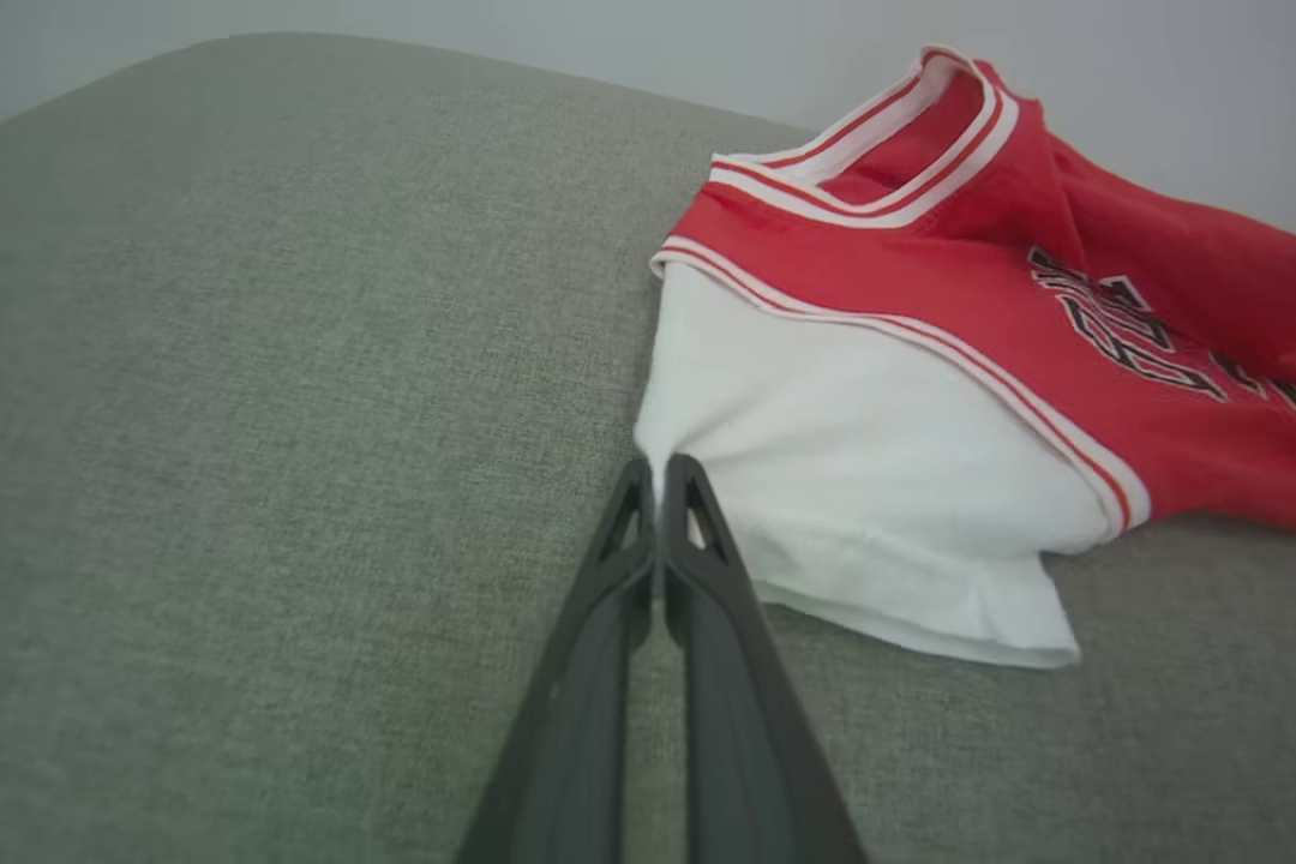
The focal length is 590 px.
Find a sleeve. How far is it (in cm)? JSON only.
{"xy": [856, 479], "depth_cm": 14.0}
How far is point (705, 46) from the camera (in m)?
0.48
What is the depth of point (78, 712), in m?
0.10
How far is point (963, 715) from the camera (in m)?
0.12
